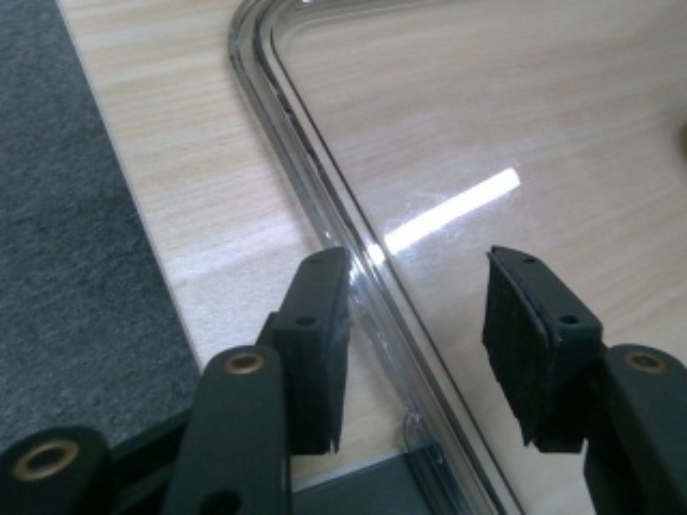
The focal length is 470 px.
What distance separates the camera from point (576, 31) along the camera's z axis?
0.17m

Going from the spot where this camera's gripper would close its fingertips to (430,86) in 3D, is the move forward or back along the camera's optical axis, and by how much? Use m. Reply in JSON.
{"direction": "forward", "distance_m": 0.029}

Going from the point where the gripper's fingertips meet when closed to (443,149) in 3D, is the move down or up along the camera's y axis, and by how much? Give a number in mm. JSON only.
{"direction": "up", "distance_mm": 38}

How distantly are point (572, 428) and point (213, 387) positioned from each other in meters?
0.05

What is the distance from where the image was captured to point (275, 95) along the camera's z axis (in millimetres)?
128

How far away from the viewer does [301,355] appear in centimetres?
7.3

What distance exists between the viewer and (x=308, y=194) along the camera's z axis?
0.12 metres

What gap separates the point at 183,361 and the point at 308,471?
0.68m

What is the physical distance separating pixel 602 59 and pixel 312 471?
0.17m

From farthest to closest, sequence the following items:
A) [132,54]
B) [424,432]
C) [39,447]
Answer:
1. [132,54]
2. [424,432]
3. [39,447]

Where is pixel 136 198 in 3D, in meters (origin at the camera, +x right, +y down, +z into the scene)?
(-0.048, -0.014, 0.112)

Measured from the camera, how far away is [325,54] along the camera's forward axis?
0.450 ft

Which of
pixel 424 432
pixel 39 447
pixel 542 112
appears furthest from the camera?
pixel 542 112

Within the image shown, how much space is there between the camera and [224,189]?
4.54 inches

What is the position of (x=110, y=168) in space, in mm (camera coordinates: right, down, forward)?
(-388, -149, 798)

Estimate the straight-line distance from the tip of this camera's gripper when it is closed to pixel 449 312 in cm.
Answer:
1.2

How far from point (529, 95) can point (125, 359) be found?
70.0 centimetres

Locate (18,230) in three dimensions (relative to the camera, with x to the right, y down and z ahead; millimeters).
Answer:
(-494, -41, 735)

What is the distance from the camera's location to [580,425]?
0.07 m

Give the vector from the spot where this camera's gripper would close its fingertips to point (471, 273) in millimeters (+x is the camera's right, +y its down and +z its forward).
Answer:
(16, -2, 9)

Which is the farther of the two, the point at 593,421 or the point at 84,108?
the point at 84,108

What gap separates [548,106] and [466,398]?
100 mm

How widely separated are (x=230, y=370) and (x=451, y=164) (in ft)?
0.29

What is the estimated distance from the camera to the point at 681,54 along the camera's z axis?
0.17 m

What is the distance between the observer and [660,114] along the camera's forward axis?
159 millimetres

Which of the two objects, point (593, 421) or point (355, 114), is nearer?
point (593, 421)
